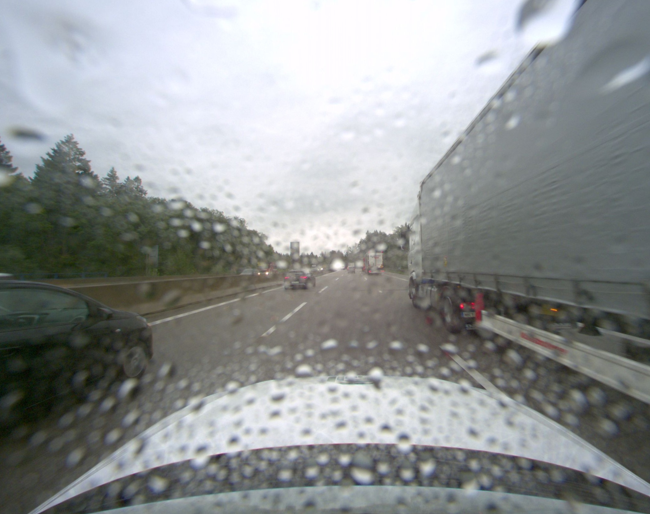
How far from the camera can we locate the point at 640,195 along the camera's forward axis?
6.82ft

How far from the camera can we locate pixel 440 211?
703cm

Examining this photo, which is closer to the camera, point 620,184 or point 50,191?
point 620,184

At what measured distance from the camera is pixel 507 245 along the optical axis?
378cm

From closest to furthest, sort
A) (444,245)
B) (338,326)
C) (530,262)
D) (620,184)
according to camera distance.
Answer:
(620,184)
(530,262)
(444,245)
(338,326)

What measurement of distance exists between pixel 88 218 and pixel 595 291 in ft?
263

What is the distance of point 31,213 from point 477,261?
7969 centimetres

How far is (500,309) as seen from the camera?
4.27m

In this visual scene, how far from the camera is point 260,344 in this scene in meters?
5.93

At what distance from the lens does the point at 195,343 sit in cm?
615

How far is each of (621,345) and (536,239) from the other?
1598mm

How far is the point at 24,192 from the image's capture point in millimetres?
53645

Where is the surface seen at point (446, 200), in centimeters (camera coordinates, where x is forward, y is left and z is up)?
(661, -280, 128)

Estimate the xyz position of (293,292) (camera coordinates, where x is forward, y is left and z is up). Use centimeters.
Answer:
(1864, 182, -221)

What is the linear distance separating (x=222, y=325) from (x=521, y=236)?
7033 mm

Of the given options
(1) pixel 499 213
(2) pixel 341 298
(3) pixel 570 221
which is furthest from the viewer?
(2) pixel 341 298

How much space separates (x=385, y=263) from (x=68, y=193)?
210ft

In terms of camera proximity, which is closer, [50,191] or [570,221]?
[570,221]

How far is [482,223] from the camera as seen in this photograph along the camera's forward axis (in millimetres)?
4665

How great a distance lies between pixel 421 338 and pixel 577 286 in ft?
12.4

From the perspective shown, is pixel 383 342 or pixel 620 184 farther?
pixel 383 342

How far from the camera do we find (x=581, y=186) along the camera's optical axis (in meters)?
2.58

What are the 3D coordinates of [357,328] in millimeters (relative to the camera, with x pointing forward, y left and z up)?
(7292, -835, -1744)
